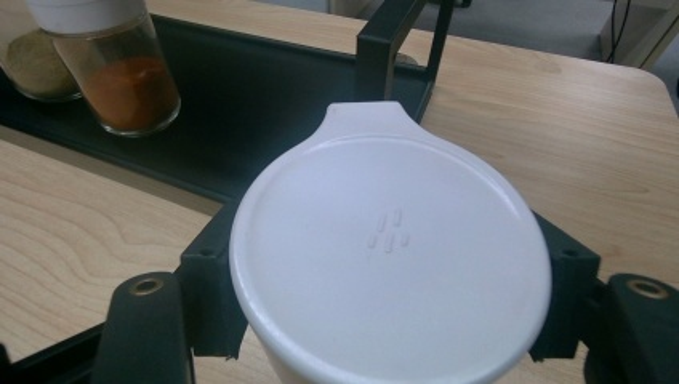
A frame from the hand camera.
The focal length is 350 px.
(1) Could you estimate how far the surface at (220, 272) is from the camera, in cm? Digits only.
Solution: 7.4
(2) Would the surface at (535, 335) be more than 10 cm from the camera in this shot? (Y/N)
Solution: N
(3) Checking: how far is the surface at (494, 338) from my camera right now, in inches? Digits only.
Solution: 2.4
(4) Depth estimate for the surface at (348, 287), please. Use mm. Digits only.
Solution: 68
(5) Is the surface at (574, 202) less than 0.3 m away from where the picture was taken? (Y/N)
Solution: Y
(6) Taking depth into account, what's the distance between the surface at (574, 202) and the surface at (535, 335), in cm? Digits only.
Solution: 22.3
